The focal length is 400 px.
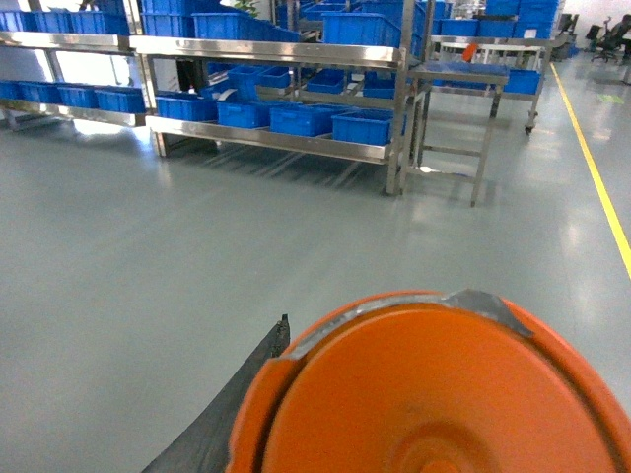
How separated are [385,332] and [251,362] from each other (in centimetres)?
3.4

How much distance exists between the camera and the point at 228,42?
242.3 cm

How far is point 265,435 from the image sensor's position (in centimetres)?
8.0

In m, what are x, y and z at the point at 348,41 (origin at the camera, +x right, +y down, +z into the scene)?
(0.139, -1.115, 2.163)

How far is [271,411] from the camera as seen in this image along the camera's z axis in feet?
0.272

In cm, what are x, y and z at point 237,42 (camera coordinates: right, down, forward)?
(-52.3, -123.3, 240.1)

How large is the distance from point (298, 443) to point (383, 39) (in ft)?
7.917

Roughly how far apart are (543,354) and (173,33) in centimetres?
305.3

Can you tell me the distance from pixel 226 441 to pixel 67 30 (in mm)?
3764

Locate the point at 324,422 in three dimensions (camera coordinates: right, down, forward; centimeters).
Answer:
(0.0, 3.7, 8.3)

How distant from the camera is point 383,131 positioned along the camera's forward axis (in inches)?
92.85

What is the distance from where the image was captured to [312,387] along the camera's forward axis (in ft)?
0.283

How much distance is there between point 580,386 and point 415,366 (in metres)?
0.031

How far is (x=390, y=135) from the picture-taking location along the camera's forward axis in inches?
98.28

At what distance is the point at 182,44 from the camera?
8.411ft

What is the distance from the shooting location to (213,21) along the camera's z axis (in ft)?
7.935

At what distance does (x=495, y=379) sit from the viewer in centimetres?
8.3
